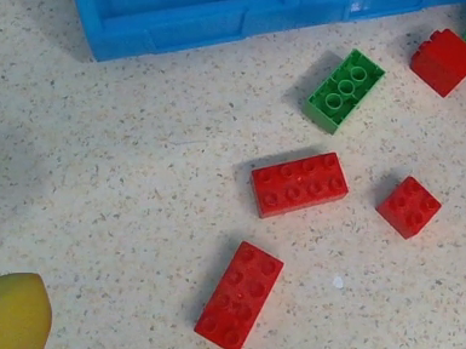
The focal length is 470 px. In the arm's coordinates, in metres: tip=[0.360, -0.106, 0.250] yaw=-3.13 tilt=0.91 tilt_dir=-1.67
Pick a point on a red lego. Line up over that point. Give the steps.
Red lego: at (231, 310)
Where the gripper would land: (233, 329)
Error right in the image ≈ -0.002 m
Error up in the image ≈ 0.011 m
Image right, in the arm's axes = (cos(yaw), sin(yaw)) = (cos(-3.13), sin(-3.13)) = (-1.000, -0.012)
Image up, in the arm's axes = (-sin(yaw), cos(yaw)) = (0.012, -1.000)
Move = error right × image right + error up × image up = -0.002 × (-1.000, -0.012) + 0.011 × (0.012, -1.000) = (0.002, -0.011) m
Goal = tip + move = (0.360, -0.106) + (0.002, -0.011) = (0.362, -0.117) m
Length of the move = √(0.002² + (-0.011)²) = 0.011 m
Lined up before moving (within 0.02 m)? 0.011 < 0.02, so yes
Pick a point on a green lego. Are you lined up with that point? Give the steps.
Green lego: at (350, 83)
Where the gripper would land: (233, 329)
Error right in the image ≈ 0.081 m
Error up in the image ≈ 0.175 m
Image right, in the arm's axes = (cos(yaw), sin(yaw)) = (cos(-3.13), sin(-3.13)) = (-1.000, -0.012)
Image up, in the arm's axes = (-sin(yaw), cos(yaw)) = (0.012, -1.000)
Move = error right × image right + error up × image up = 0.081 × (-1.000, -0.012) + 0.175 × (0.012, -1.000) = (-0.079, -0.176) m
Goal = tip + move = (0.360, -0.106) + (-0.079, -0.176) = (0.281, -0.282) m
Length of the move = √((-0.079)² + (-0.176)²) = 0.193 m
Lined up (within 0.02 m)? 0.193 ≥ 0.02, so no
